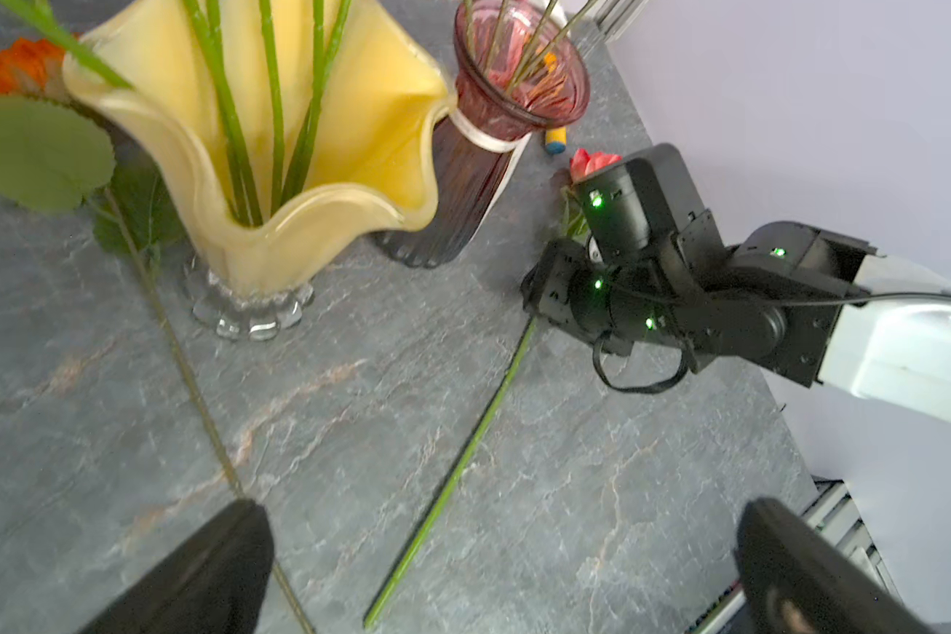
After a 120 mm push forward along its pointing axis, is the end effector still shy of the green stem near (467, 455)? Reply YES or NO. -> YES
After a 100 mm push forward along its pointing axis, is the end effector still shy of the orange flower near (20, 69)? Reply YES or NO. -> YES
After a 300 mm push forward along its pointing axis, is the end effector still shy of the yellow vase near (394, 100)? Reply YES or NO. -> NO
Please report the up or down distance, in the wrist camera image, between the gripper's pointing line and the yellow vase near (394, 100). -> up 37 mm
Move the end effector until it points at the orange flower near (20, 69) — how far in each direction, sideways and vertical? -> left 295 mm, up 42 mm
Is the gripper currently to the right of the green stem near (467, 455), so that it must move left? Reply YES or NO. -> YES
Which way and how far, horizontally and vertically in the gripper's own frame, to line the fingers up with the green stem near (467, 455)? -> left 22 mm, down 238 mm
